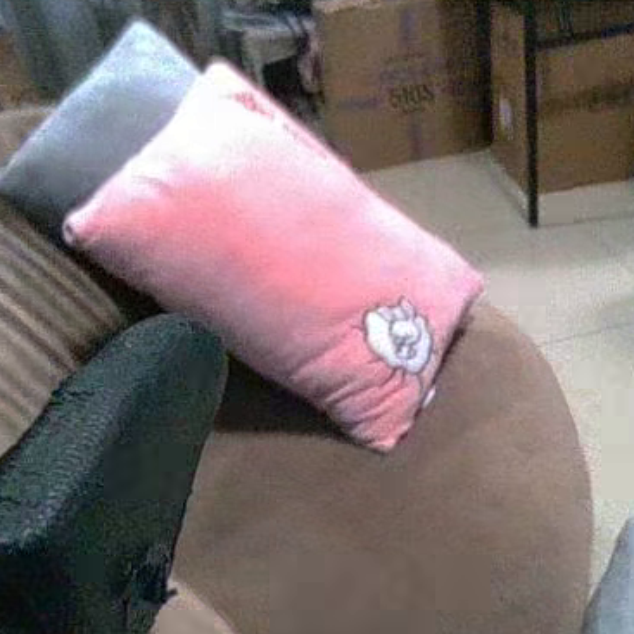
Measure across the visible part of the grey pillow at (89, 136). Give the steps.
True size ≈ 26.3 cm
Endpoints: (22, 212), (172, 45)
Size in the image = √((172 - 22)² + (212 - 45)²) = 224 px
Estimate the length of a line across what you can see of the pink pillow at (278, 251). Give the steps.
True size ≈ 35.9 cm
Endpoints: (144, 151), (437, 371)
Size in the image = √((437 - 144)² + (371 - 151)²) = 366 px
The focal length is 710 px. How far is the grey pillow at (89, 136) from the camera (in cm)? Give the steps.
Distance from the camera = focal length × true size / size in the image = 710 × 26.3 / 224 = 83.4 cm
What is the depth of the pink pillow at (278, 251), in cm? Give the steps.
Distance from the camera = focal length × true size / size in the image = 710 × 35.9 / 366 = 69.6 cm
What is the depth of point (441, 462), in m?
0.68
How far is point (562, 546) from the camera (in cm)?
61.7
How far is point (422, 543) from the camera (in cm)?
60.6
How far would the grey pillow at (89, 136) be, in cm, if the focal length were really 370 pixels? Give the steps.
Distance from the camera = focal length × true size / size in the image = 370 × 26.3 / 224 = 43.4 cm
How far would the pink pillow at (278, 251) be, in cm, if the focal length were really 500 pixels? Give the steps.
Distance from the camera = focal length × true size / size in the image = 500 × 35.9 / 366 = 49.0 cm
